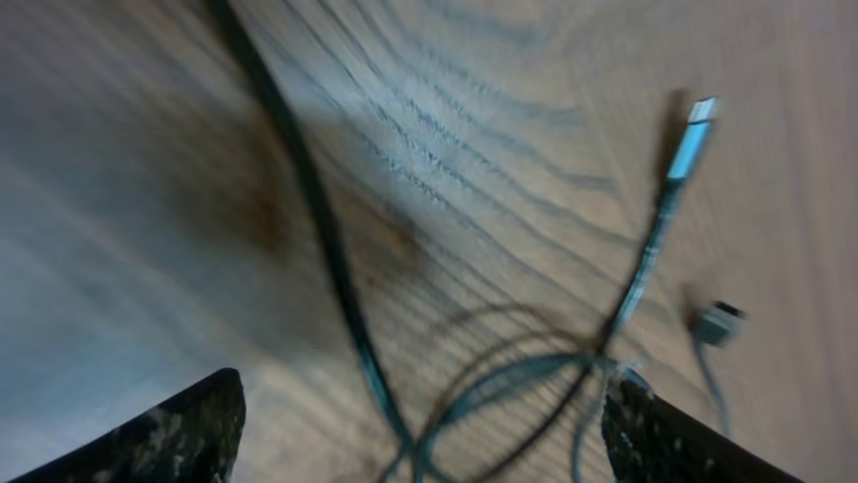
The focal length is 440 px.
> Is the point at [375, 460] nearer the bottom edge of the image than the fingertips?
Yes.
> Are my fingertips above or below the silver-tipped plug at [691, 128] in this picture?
In the picture, the fingertips are below the silver-tipped plug at [691, 128].
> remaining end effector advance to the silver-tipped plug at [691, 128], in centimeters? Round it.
Ignoring sideways offset, the silver-tipped plug at [691, 128] is ahead of the fingertips along the tool axis by 10 centimeters.
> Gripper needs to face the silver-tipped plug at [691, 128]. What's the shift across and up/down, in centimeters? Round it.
Aligning the claw with the silver-tipped plug at [691, 128] in the gripper's frame takes 10 centimeters right and 4 centimeters up.
